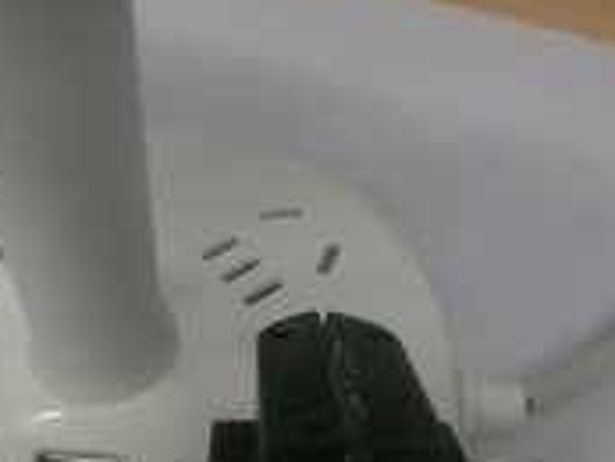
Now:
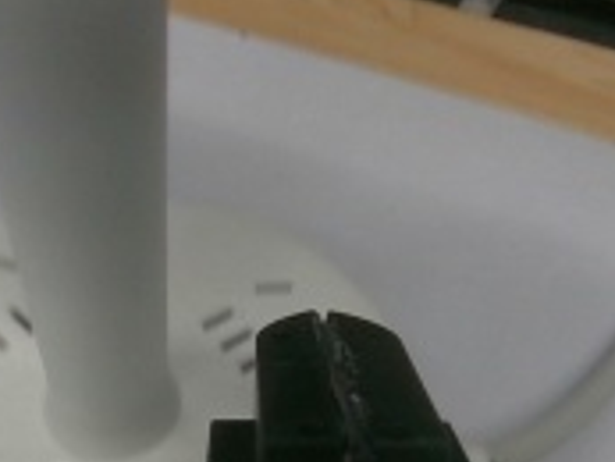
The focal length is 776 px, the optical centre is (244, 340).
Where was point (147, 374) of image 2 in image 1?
[135, 306]
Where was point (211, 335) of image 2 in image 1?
[212, 265]
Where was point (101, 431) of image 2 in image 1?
[88, 372]
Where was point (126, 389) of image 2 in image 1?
[112, 322]
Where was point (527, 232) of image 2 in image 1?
[564, 155]
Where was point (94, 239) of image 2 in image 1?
[54, 139]
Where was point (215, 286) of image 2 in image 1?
[217, 214]
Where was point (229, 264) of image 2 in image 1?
[232, 191]
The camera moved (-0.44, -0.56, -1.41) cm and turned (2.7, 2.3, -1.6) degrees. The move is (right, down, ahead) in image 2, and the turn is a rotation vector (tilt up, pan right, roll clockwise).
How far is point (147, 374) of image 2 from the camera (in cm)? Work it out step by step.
In image 1: (135, 306)
Lens distortion: small
With the camera's turn undone = (135, 306) rotated by (-2.7, -2.3, 1.6) degrees = (104, 339)
Parallax in x = 104 - 147 = -43 px
Pixels from centre = 104 - 244 = -140 px
Depth = (focal length × move right - pixels from centre × move ahead) / parallax = (776 × (-0.44) - (-140) × (-1.41)) / (-43) = (-341.44 - 197.4) / (-43) = -538.84 / (-43) = 12.5 cm
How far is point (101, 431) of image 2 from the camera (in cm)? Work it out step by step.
In image 1: (88, 372)
Lens distortion: small
With the camera's turn undone = (88, 372) rotated by (-2.7, -2.3, 1.6) degrees = (53, 404)
Parallax in x = 53 - 101 = -48 px
Pixels from centre = 53 - 244 = -191 px
Depth = (focal length × move right - pixels from centre × move ahead) / parallax = (776 × (-0.44) - (-191) × (-1.41)) / (-48) = (-341.44 - 269.31) / (-48) = -610.75 / (-48) = 12.7 cm
